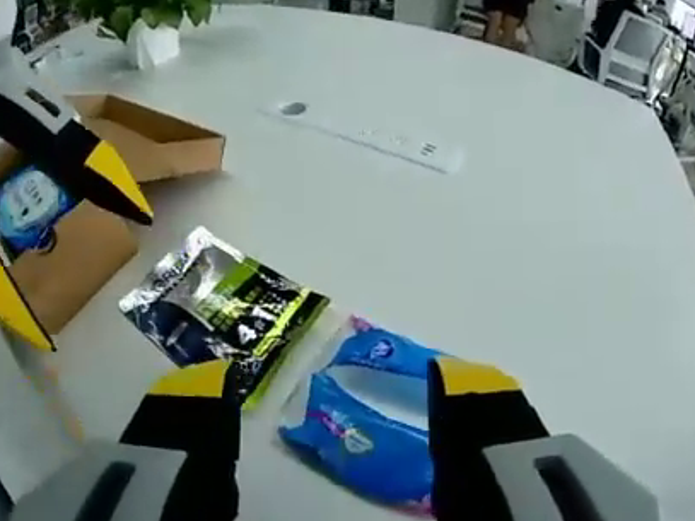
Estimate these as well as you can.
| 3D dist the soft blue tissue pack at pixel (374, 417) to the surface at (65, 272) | 28 cm |
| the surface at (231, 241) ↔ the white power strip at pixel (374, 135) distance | 24 cm |
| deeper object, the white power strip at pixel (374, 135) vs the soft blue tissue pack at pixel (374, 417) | the white power strip |
